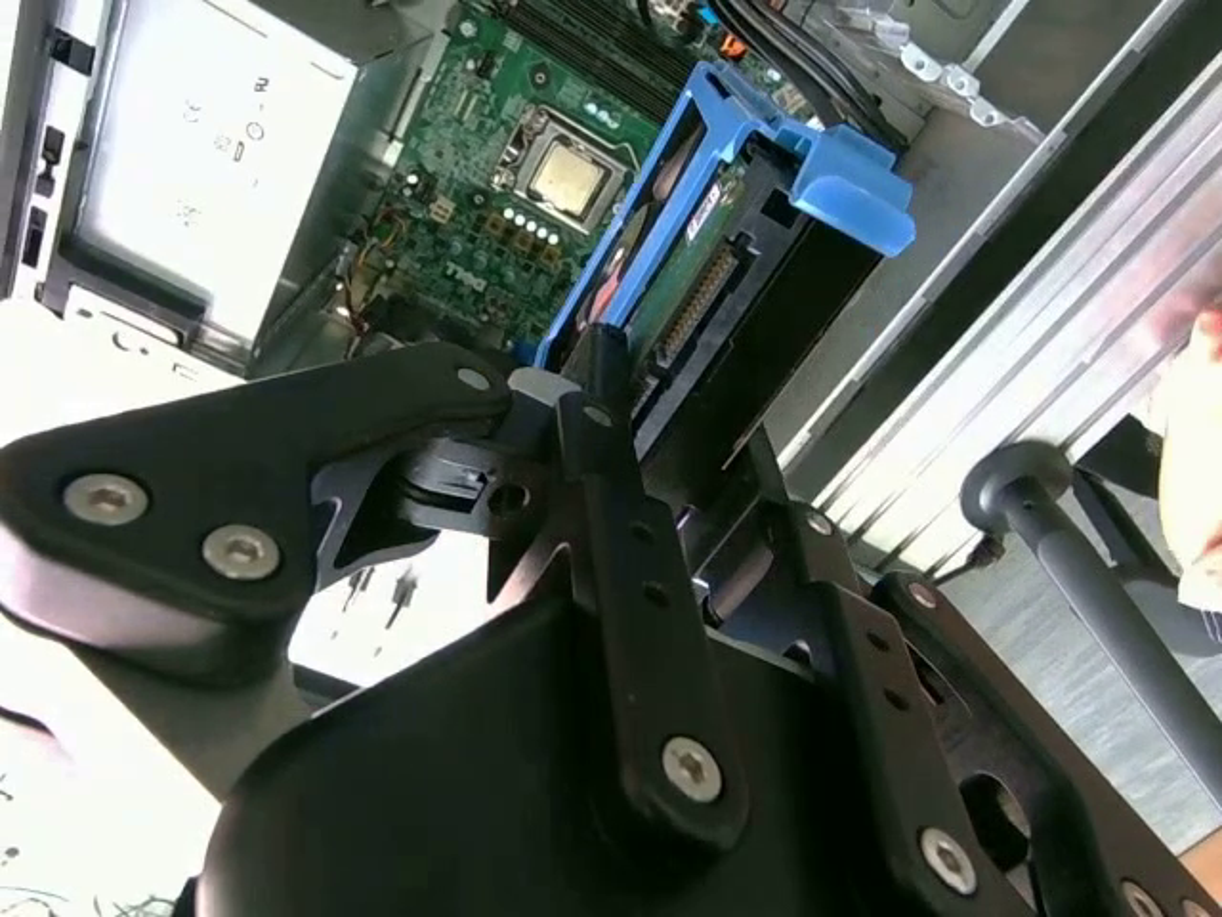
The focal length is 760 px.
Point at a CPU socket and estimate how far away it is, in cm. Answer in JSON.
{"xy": [558, 167], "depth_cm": 42.1}
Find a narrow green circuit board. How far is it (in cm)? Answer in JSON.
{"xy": [489, 262], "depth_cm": 45.5}
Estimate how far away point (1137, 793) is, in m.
2.27
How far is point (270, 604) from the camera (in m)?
0.07
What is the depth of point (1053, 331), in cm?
50.5
